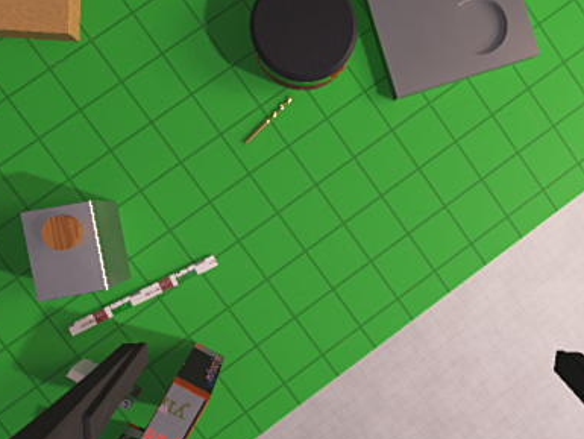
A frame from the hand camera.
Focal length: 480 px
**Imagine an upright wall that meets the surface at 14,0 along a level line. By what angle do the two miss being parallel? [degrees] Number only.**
90

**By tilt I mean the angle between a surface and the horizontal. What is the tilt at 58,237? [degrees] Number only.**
0

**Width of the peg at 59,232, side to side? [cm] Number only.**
2.4

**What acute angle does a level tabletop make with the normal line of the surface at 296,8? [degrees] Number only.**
90

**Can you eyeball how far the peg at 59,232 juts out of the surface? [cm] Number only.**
0.8

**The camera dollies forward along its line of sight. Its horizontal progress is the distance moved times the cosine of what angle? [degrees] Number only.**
88

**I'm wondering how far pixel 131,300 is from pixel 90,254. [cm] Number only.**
6.9

